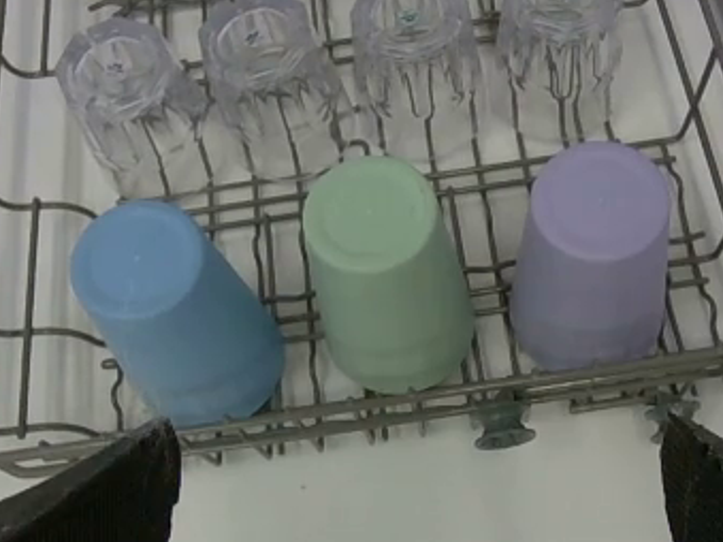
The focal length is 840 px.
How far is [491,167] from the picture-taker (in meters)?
0.531

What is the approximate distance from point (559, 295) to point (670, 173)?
17.6 cm

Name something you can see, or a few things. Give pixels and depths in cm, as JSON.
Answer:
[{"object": "blue tumbler", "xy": [180, 314], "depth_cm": 37.0}, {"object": "lavender tumbler", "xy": [593, 259], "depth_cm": 35.0}, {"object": "pale green tumbler", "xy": [387, 272], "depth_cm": 35.9}]

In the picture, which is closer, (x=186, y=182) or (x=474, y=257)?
(x=474, y=257)

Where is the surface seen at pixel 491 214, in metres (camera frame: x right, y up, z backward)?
(0.082, 0.035, -0.518)

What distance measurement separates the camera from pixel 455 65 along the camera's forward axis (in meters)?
0.488

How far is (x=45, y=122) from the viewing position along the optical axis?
0.597m

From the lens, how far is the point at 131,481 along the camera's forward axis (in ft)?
0.417

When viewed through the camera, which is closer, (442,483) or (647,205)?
(647,205)

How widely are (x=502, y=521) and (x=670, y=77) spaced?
0.312m

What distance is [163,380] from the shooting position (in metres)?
0.411

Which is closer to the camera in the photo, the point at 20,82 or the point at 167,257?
the point at 167,257

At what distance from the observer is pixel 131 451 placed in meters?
0.129

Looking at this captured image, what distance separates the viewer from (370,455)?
0.467 meters

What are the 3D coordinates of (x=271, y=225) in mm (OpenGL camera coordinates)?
(-55, 28, -536)

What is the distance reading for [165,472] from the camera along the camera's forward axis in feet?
0.465

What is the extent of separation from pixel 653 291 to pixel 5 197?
0.423m

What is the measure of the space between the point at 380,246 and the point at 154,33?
216 mm
